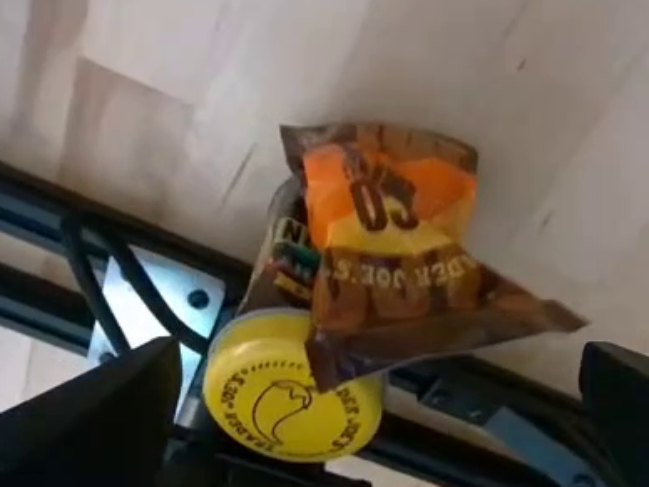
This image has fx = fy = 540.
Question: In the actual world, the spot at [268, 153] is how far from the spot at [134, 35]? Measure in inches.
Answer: Approx. 2.6 in

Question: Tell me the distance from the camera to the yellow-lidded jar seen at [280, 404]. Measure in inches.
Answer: Approx. 5.4 in

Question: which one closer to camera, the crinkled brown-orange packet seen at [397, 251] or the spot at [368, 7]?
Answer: The crinkled brown-orange packet seen at [397, 251]

